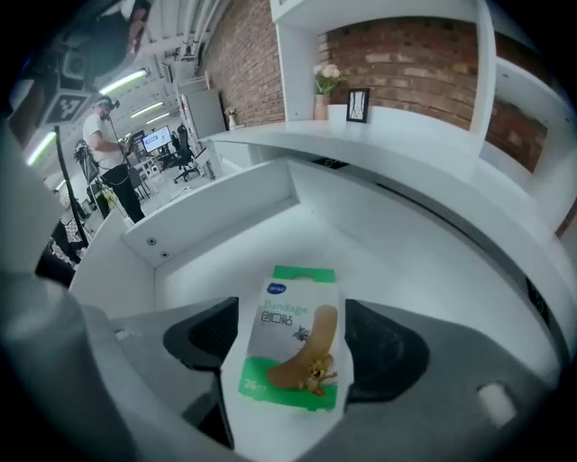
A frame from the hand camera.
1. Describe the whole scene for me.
A gripper holds a green and white box of bandages over an open white drawer. Above the drawer is a white surface with a vase of flowers and a small frame, set against a brick wall. On the left, a person stands in a bright room with a monitor and an office chair.
2. I'd like to know which is nearer the camera: the spot at pixel (x=236, y=177) or the spot at pixel (x=362, y=203).
spot at pixel (x=362, y=203)
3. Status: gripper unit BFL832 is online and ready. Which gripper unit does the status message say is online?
BFL832
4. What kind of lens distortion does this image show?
Wide-angle fisheye distortion
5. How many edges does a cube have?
A cube has twelve edges.
6. depth of the spot at pixel (x=258, y=109) relative to the open white drawer at (x=225, y=229), how much more
(in millimetres) No need to be exact. Digits only.
966
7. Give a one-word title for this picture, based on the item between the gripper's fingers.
Bandages
